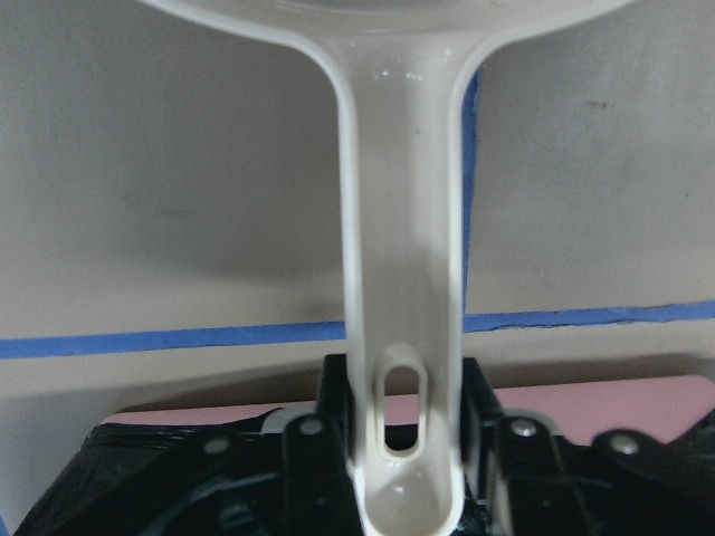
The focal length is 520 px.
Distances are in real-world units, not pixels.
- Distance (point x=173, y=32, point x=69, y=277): 10.5 centimeters
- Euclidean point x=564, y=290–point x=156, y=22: 19.1 centimeters
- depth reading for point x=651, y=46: 19.3 centimeters
